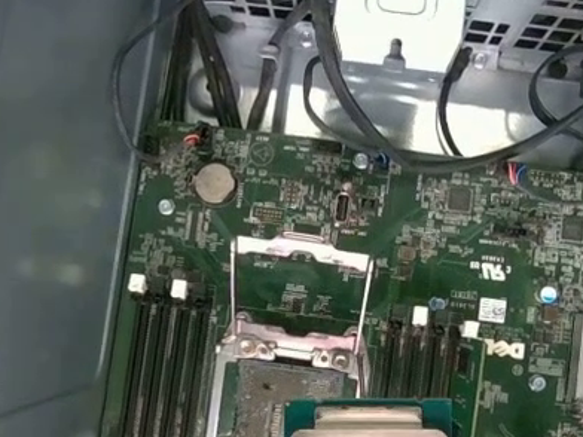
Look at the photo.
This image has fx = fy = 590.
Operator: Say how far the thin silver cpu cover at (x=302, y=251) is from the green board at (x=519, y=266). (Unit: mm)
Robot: Around 108 millimeters, point to point.
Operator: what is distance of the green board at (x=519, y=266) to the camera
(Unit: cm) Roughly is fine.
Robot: About 28 centimeters.
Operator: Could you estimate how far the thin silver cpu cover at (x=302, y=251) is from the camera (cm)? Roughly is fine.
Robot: The camera is 30 centimeters from the thin silver cpu cover at (x=302, y=251).
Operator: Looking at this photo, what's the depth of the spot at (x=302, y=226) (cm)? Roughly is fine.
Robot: The spot at (x=302, y=226) sits about 30 centimeters away.
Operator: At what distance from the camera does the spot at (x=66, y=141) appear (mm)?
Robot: 236 millimeters, roughly.
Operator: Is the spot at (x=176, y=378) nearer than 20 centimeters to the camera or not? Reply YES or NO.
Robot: NO
